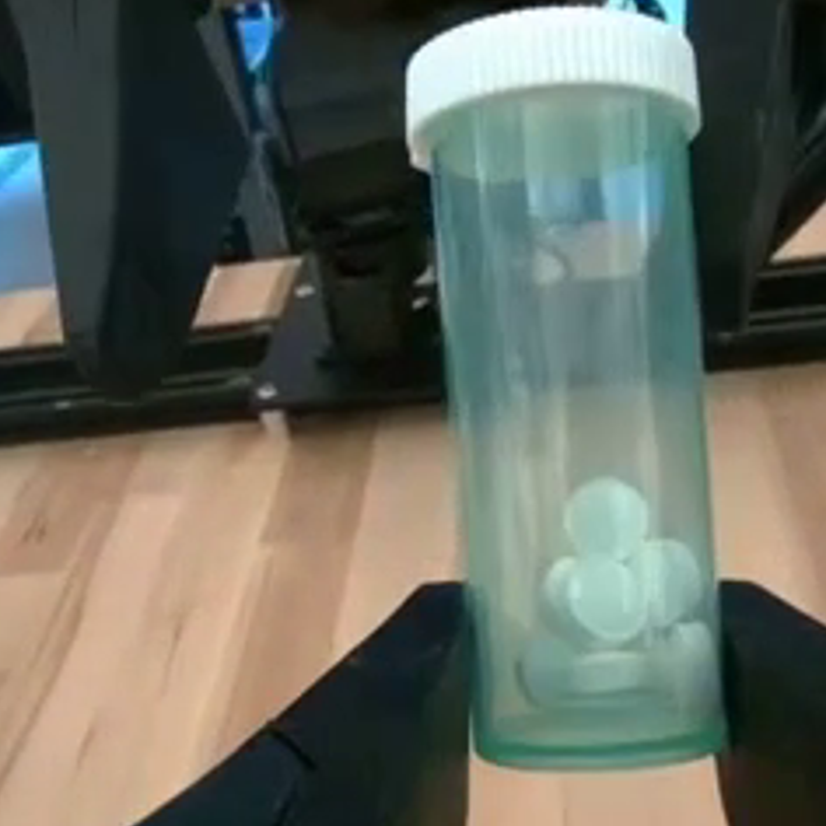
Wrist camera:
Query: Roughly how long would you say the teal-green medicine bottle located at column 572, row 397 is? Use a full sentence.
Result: The length of the teal-green medicine bottle located at column 572, row 397 is about 66 mm.
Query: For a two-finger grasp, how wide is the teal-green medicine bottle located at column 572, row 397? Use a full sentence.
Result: From the image, the width of the teal-green medicine bottle located at column 572, row 397 is estimated at 23 mm.
